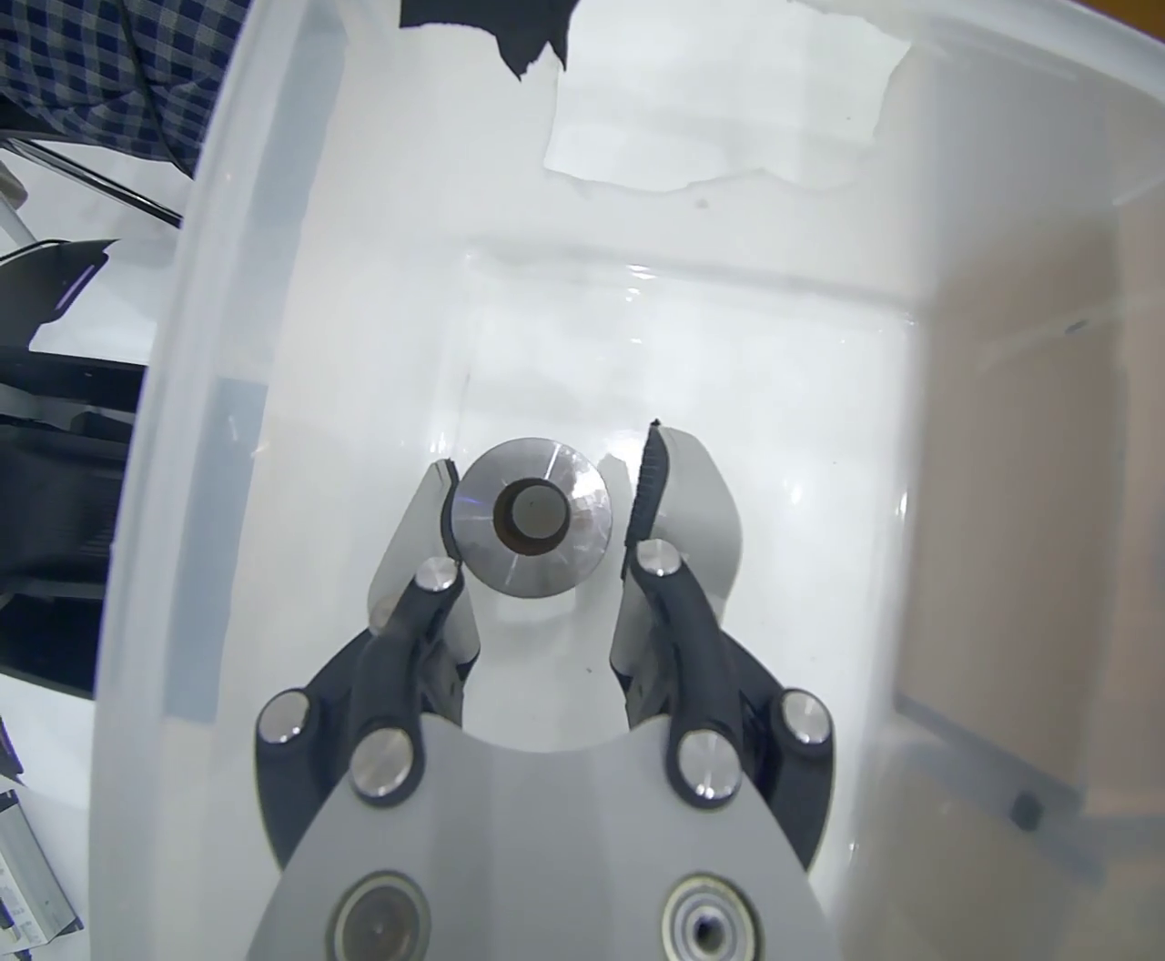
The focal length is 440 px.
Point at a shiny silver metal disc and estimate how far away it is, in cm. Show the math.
Pixel: (531, 505)
Edge pixels: (451, 517), (611, 517)
Apparent size = 611 − 451 = 160 px
True size ≈ 3.7 cm
Distance from the camera = focal length × true size / apparent size = 440 × 3.7 / 160 = 10.2 cm
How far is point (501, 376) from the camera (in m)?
0.156
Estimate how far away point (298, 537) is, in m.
0.150
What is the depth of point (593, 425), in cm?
15.5
